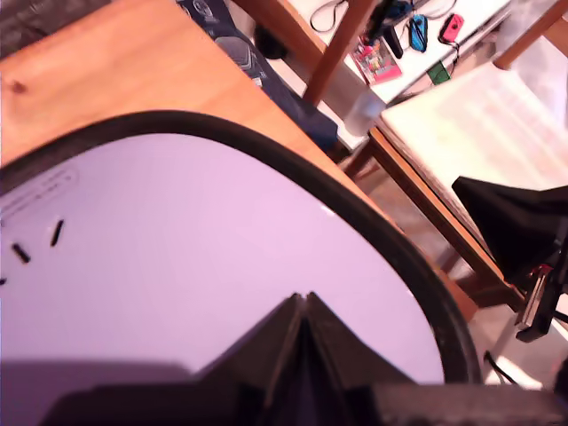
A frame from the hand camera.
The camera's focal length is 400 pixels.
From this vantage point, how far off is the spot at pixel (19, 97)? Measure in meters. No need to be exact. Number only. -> 0.38
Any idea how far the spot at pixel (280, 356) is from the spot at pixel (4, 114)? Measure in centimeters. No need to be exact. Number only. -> 40
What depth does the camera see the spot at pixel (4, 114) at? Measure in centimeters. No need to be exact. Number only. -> 37
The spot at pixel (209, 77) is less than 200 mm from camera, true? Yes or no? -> No.
